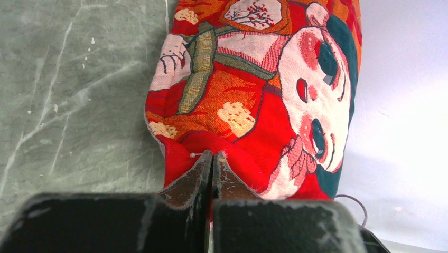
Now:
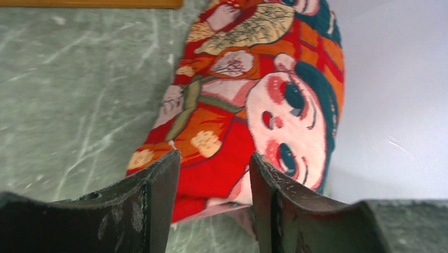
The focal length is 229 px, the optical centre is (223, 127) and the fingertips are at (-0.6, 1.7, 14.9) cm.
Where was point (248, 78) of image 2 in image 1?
[278, 33]
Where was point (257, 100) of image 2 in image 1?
[291, 64]
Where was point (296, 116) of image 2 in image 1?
[329, 85]
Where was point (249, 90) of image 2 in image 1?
[280, 49]
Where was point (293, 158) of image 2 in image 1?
[323, 137]
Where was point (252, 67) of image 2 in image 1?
[282, 18]
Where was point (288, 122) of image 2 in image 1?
[321, 92]
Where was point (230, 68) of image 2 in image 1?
[252, 17]
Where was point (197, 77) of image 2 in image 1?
[207, 26]
